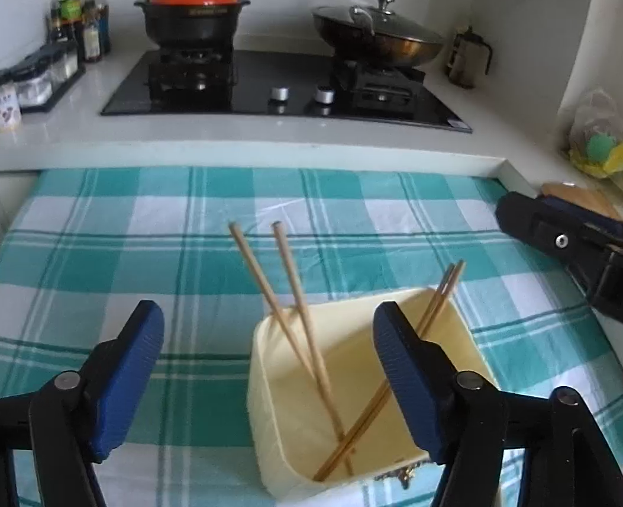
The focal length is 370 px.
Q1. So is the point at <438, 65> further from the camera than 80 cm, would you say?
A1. yes

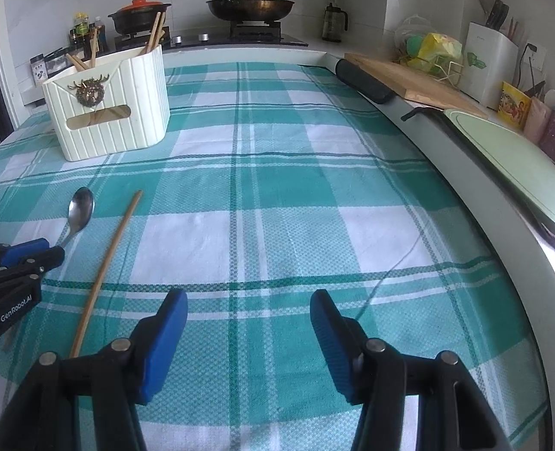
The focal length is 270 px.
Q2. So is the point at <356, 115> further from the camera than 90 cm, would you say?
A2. no

